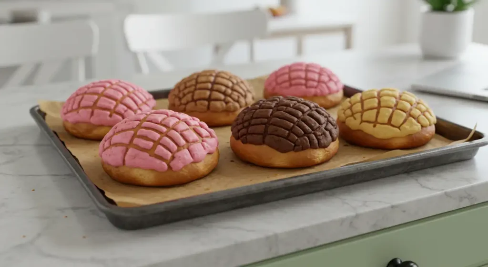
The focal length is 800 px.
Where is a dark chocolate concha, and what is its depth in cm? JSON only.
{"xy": [285, 124], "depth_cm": 80.5}
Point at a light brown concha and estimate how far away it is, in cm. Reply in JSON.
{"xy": [211, 97], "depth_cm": 95.9}
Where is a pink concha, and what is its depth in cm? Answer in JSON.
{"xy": [158, 142], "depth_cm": 76.8}
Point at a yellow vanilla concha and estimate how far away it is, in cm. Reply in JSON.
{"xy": [386, 113], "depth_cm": 85.0}
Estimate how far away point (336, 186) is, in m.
0.76
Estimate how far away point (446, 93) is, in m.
1.09
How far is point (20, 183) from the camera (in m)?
0.79
